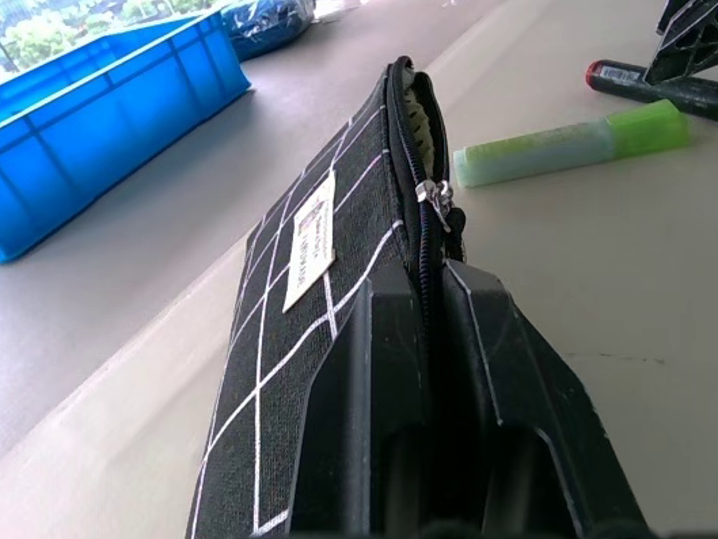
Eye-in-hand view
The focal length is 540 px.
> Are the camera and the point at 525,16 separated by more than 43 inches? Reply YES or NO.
NO
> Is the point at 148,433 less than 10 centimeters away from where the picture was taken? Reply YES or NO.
NO
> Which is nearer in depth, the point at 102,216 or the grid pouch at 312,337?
the grid pouch at 312,337
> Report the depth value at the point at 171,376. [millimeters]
228 millimeters
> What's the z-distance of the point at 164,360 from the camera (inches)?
9.4 inches
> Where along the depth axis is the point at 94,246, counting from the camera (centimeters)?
36.0 centimeters
